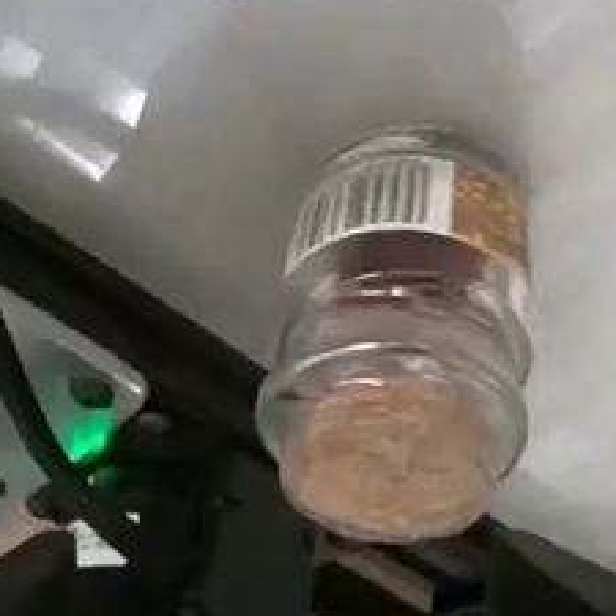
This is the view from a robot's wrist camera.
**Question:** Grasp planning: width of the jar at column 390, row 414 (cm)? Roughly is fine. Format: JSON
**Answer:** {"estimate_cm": 4}

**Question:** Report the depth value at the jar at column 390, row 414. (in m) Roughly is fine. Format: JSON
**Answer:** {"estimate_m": 0.12}

